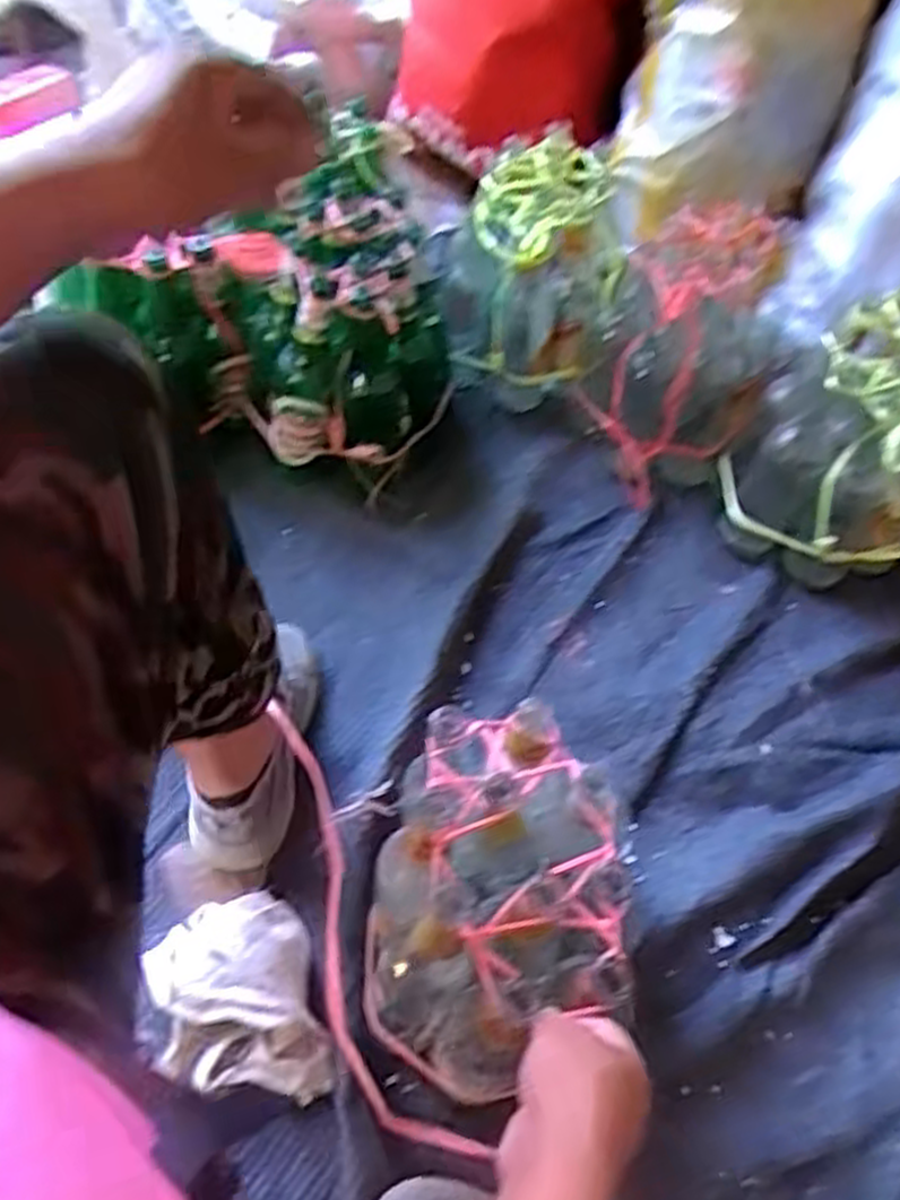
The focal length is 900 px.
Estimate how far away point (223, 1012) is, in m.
0.729
